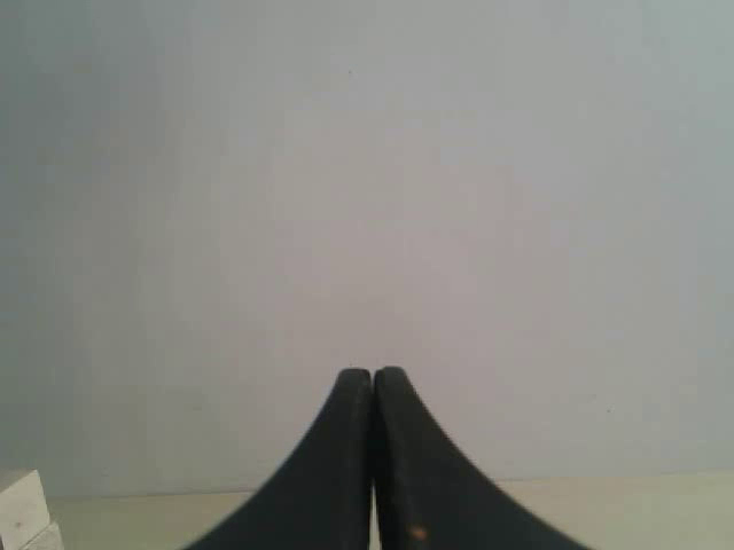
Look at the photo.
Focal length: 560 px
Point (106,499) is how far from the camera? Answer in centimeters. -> 79.7
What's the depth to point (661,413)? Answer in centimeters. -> 66.2
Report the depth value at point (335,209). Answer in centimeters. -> 66.1
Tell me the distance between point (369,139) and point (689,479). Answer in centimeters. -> 53.5
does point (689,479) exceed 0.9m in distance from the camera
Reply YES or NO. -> NO
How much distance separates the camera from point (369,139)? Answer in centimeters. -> 63.9
